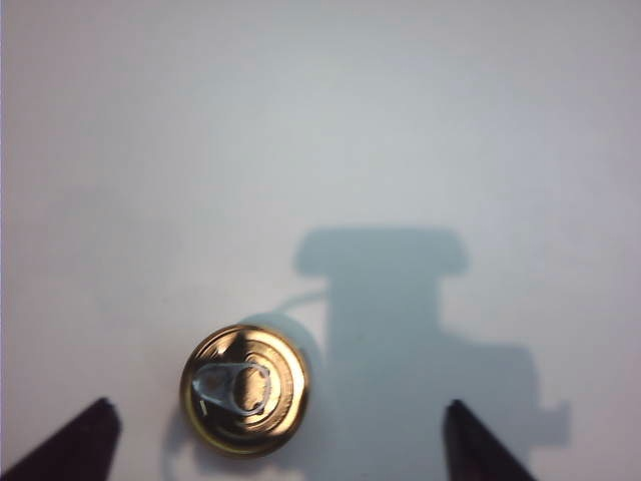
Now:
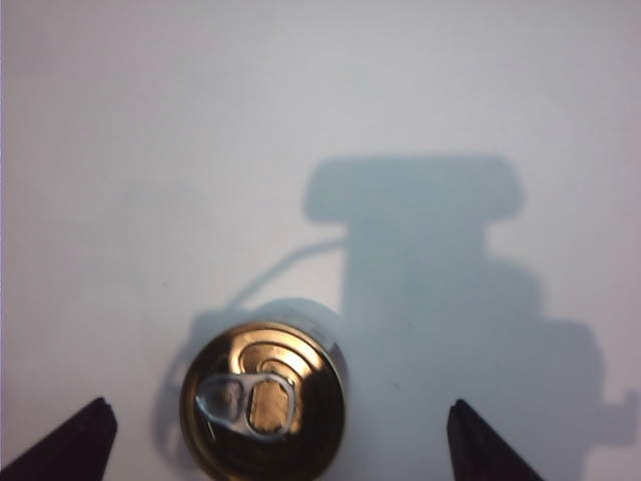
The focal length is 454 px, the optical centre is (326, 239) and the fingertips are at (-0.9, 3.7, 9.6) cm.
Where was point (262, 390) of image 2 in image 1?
[246, 375]
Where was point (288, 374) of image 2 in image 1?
[267, 364]
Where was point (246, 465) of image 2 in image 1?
[229, 434]
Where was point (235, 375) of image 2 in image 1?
[225, 363]
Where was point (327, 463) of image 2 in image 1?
[291, 435]
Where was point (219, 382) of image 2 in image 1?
[212, 368]
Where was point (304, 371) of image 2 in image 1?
[279, 363]
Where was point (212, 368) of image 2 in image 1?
[207, 358]
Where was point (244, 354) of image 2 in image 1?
[233, 348]
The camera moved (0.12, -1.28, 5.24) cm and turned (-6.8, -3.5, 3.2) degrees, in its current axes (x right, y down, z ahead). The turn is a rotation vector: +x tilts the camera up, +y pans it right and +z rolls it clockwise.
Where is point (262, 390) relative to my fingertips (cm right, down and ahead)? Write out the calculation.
Same point in image 1: (246, 375)
Lens distortion: small
Corrected for the turn = (246, 375) rotated by (6.8, 3.5, -3.2) degrees = (282, 320)
Parallax in y = 320 - 390 = -70 px
Pixels from centre = 320 - 239 = 81 px
Depth = (focal length × move down - pixels from centre × move ahead) / parallax = (454 × (-1.28) - 81 × 5.24) / (-70) = (-581.12 - 424.44) / (-70) = -1005.56 / (-70) = 14.4 cm
Right of the camera = (x - centre x) × depth / focal length = (262 - 326) × 14.4 / 454 = -2.0 cm
Down from the camera = (y - centre y) × depth / focal length = (390 - 239) × 14.4 / 454 = 4.8 cm
From the fingertips = (right, down, depth) - fingertips = (-2.0, 4.8, 14.4) - (-0.9, 3.7, 9.6) = (-1.1, 1.1, 4.8) cm
Would closing now pinch that exact spot? no
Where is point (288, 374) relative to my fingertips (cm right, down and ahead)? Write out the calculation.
Same point in image 1: (267, 364)
Lens distortion: small
Corrected for the turn = (267, 364) rotated by (6.8, 3.5, -3.2) degrees = (302, 309)
Parallax in y = 309 - 374 = -65 px
Pixels from centre = 309 - 239 = 70 px
Depth = (focal length × move down - pixels from centre × move ahead) / parallax = (454 × (-1.28) - 70 × 5.24) / (-65) = (-581.12 - 366.8) / (-65) = -947.92 / (-65) = 14.6 cm
Right of the camera = (x - centre x) × depth / focal length = (288 - 326) × 14.6 / 454 = -1.2 cm
Down from the camera = (y - centre y) × depth / focal length = (374 - 239) × 14.6 / 454 = 4.3 cm
From the fingertips = (right, down, depth) - fingertips = (-1.2, 4.3, 14.6) - (-0.9, 3.7, 9.6) = (-0.3, 0.6, 5.0) cm
Would closing now pinch that exact spot? no
